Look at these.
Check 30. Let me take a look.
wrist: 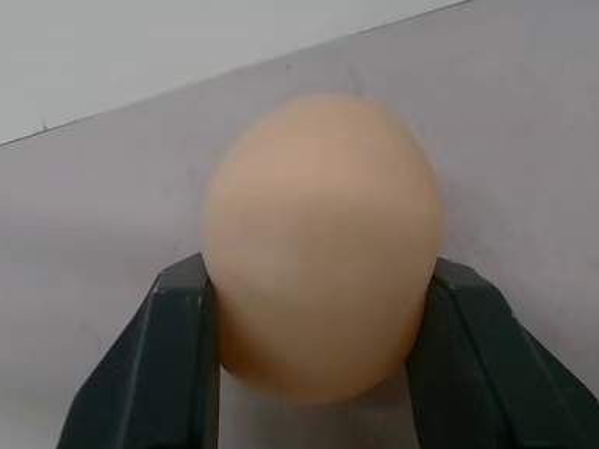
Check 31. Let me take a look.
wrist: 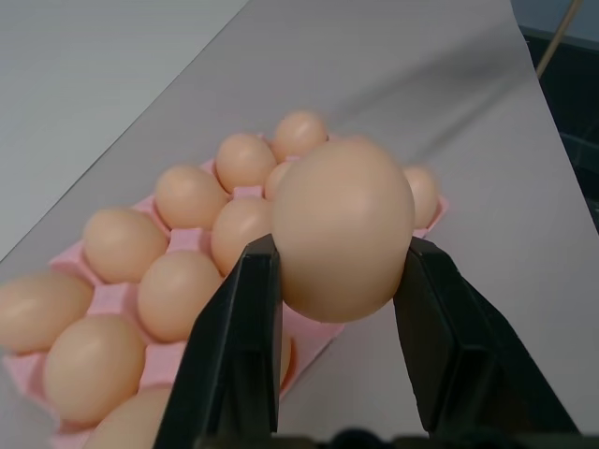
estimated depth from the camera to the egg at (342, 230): 83 mm
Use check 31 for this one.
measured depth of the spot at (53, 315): 164 mm
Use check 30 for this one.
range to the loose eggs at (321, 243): 79 mm
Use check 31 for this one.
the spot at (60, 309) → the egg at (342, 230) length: 149 mm
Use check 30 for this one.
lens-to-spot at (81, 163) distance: 125 mm
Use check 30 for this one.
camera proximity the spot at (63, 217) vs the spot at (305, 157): the spot at (305, 157)
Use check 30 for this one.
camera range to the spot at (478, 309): 83 mm
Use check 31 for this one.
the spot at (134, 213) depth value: 196 mm
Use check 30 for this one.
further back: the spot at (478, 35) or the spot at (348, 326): the spot at (478, 35)
